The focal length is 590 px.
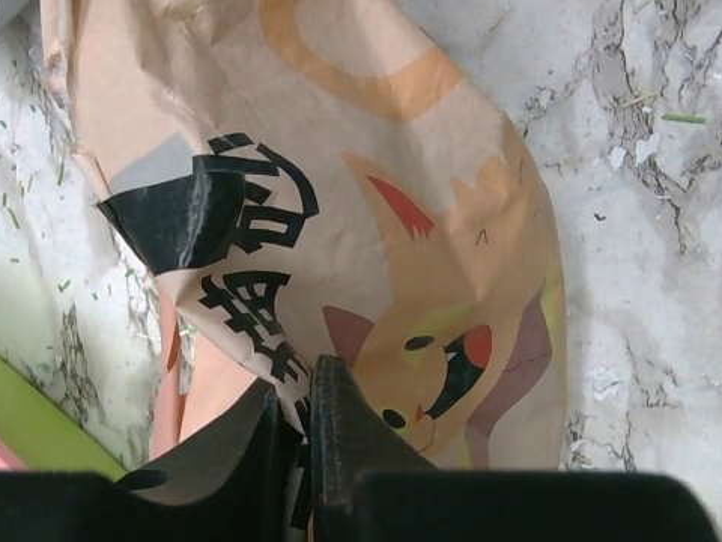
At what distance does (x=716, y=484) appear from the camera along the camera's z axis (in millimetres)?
233

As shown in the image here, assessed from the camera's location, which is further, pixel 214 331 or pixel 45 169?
pixel 45 169

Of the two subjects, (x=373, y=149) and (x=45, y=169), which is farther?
(x=45, y=169)

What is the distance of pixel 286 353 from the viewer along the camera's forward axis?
0.12m

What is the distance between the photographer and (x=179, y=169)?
4.27 inches

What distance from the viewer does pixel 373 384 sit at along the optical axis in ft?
0.48

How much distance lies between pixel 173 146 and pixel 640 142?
19.7 centimetres

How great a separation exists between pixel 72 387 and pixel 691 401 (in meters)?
0.32

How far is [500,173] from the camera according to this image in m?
0.16

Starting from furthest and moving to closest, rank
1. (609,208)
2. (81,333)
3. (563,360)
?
(81,333), (609,208), (563,360)

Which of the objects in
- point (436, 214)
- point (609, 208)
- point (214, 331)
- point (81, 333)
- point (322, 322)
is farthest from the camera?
point (81, 333)

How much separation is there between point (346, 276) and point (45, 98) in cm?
29.6

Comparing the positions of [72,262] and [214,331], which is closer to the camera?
[214,331]

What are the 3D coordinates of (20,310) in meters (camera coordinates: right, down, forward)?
(-0.212, 0.025, 0.355)

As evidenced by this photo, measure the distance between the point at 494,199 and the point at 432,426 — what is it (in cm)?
6.4

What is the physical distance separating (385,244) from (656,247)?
0.15 m

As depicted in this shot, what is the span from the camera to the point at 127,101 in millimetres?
110

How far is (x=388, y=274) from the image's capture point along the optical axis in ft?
0.46

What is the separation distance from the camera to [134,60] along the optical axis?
110 millimetres

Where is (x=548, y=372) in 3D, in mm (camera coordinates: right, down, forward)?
(62, 34, 197)

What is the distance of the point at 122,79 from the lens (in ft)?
0.36

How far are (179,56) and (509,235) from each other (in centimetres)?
9.6

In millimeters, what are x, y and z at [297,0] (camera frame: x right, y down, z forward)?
(-15, -62, 136)
